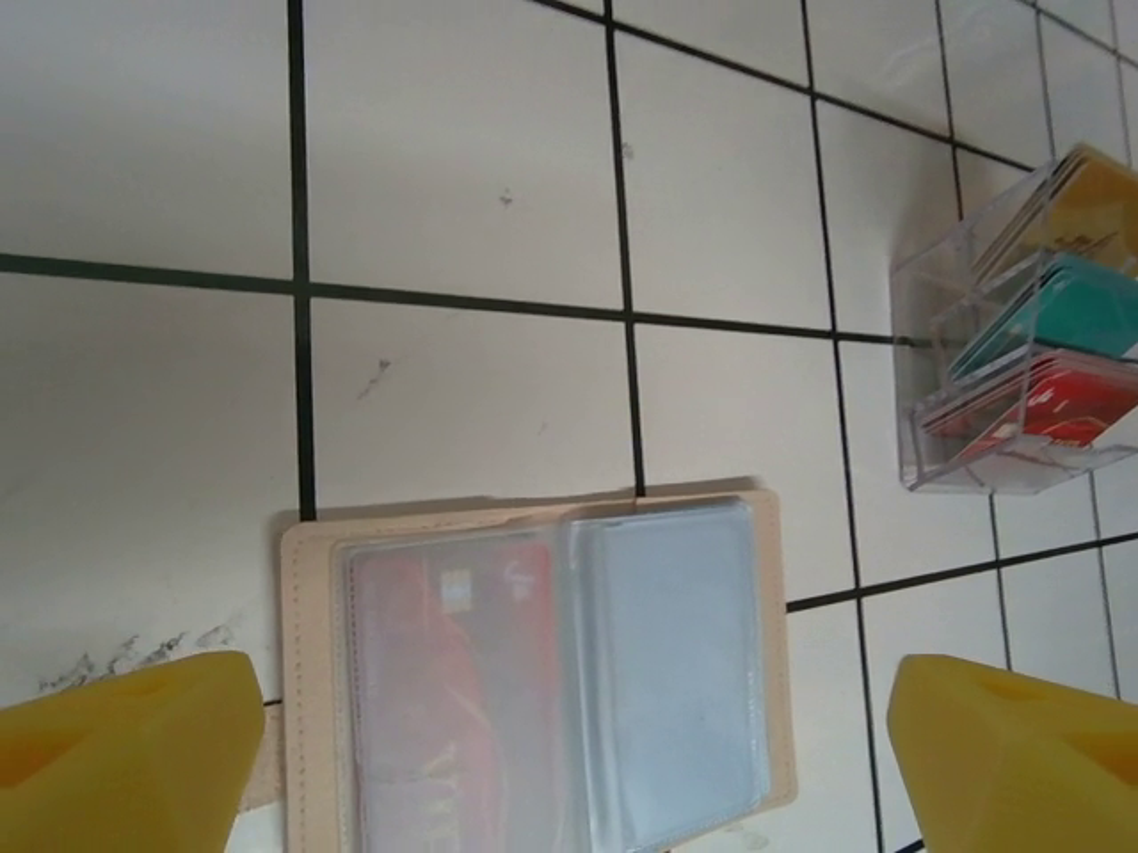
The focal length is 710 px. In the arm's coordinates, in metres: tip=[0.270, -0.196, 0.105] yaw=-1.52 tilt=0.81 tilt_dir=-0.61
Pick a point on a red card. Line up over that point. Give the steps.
Red card: at (447, 695)
Where the gripper would land: (373, 618)
Gap right in the picture ≈ 0.019 m
Gap up in the picture ≈ -0.020 m
Picture right, in the arm's axes = (cos(yaw), sin(yaw)) = (cos(-1.52), sin(-1.52)) = (0.051, -0.999)
Picture up, in the arm's axes = (-sin(yaw), cos(yaw)) = (0.999, 0.051)
Move = gap right × picture right + gap up × picture up = 0.019 × (0.051, -0.999) + (-0.020) × (0.999, 0.051) = (-0.019, -0.020) m
Target = tip + move = (0.270, -0.196) + (-0.019, -0.020) = (0.251, -0.216) m
Distance to move = √((-0.019)² + (-0.020)²) = 0.028 m
Lined up already (within 0.02 m)? 0.028 ≥ 0.02, so no
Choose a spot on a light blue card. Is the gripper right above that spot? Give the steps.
Light blue card: at (676, 683)
Where the gripper would land: (373, 618)
Gap right in the picture ≈ 0.091 m
Gap up in the picture ≈ -0.024 m
Picture right, in the arm's axes = (cos(yaw), sin(yaw)) = (cos(-1.52), sin(-1.52)) = (0.051, -0.999)
Picture up, in the arm's axes = (-sin(yaw), cos(yaw)) = (0.999, 0.051)
Move = gap right × picture right + gap up × picture up = 0.091 × (0.051, -0.999) + (-0.024) × (0.999, 0.051) = (-0.019, -0.092) m
Target = tip + move = (0.270, -0.196) + (-0.019, -0.092) = (0.251, -0.288) m
Distance to move = √((-0.019)² + (-0.092)²) = 0.094 m
Lined up (within 0.02 m)? 0.094 ≥ 0.02, so no
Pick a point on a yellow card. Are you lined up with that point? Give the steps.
Yellow card: at (1067, 198)
Where the gripper would land: (373, 618)
Gap right in the picture ≈ 0.220 m
Gap up in the picture ≈ 0.138 m
Picture right, in the arm's axes = (cos(yaw), sin(yaw)) = (cos(-1.52), sin(-1.52)) = (0.051, -0.999)
Picture up, in the arm's axes = (-sin(yaw), cos(yaw)) = (0.999, 0.051)
Move = gap right × picture right + gap up × picture up = 0.220 × (0.051, -0.999) + 0.138 × (0.999, 0.051) = (0.149, -0.213) m
Target = tip + move = (0.270, -0.196) + (0.149, -0.213) = (0.419, -0.409) m
Distance to move = √(0.149² + (-0.213)²) = 0.260 m
Lined up (within 0.02 m)? 0.260 ≥ 0.02, so no
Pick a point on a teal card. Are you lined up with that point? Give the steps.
Teal card: at (1067, 311)
Where the gripper would land: (373, 618)
Gap right in the picture ≈ 0.234 m
Gap up in the picture ≈ 0.101 m
Picture right, in the arm's axes = (cos(yaw), sin(yaw)) = (cos(-1.52), sin(-1.52)) = (0.051, -0.999)
Picture up, in the arm's axes = (-sin(yaw), cos(yaw)) = (0.999, 0.051)
Move = gap right × picture right + gap up × picture up = 0.234 × (0.051, -0.999) + 0.101 × (0.999, 0.051) = (0.113, -0.229) m
Target = tip + move = (0.270, -0.196) + (0.113, -0.229) = (0.383, -0.425) m
Distance to move = √(0.113² + (-0.229)²) = 0.255 m
Lined up (within 0.02 m)? 0.255 ≥ 0.02, so no
